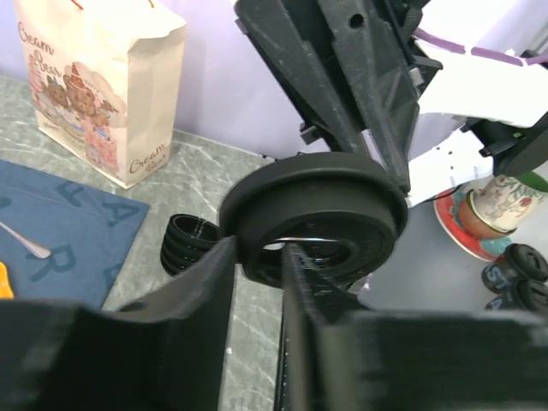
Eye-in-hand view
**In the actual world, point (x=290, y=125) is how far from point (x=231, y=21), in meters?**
0.243 m

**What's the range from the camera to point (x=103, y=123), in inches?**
19.8 in

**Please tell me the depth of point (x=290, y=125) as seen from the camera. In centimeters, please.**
75.0 cm

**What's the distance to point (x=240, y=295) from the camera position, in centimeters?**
52.9 cm

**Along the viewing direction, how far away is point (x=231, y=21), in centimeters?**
59.6 cm

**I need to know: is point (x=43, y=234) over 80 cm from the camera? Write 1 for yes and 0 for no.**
0

